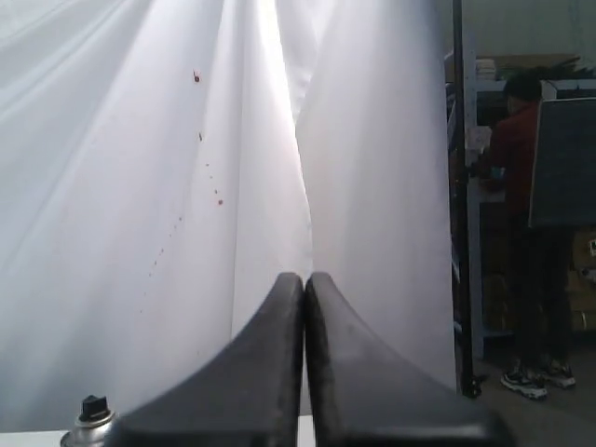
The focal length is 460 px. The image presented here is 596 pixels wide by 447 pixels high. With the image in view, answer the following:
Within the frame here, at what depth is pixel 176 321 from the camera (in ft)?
2.853

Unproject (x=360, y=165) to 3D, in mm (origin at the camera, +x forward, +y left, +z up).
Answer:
(919, -128, 75)

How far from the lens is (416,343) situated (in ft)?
3.010

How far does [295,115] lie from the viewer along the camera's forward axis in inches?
34.79

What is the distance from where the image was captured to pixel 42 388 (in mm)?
855

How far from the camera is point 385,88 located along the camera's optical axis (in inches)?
35.61

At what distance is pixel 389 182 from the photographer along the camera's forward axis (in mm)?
919

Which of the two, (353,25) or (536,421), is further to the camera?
(536,421)

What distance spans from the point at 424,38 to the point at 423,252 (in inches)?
16.50

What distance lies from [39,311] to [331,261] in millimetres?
552

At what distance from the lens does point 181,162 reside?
2.795 feet

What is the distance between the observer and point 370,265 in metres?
0.923

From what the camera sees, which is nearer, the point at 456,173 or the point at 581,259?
the point at 456,173

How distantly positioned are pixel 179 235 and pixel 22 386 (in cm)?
39.5

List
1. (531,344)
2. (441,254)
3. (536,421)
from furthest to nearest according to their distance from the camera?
(531,344) → (536,421) → (441,254)

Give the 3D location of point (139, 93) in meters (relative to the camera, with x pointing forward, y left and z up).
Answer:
(0.828, 0.283, 0.196)

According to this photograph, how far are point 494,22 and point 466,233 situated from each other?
152.6 centimetres

